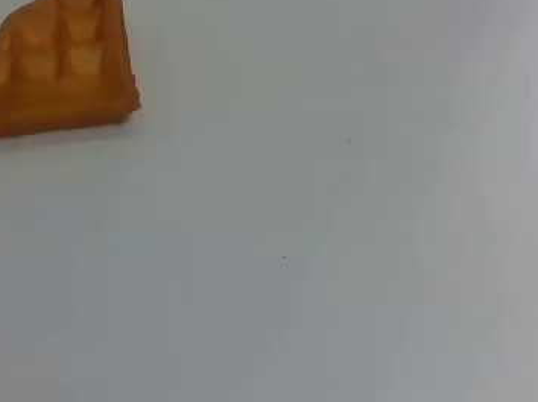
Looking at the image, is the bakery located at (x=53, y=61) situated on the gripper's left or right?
I'm going with left.
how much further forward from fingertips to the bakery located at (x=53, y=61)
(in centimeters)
Estimated 33.8 centimeters.
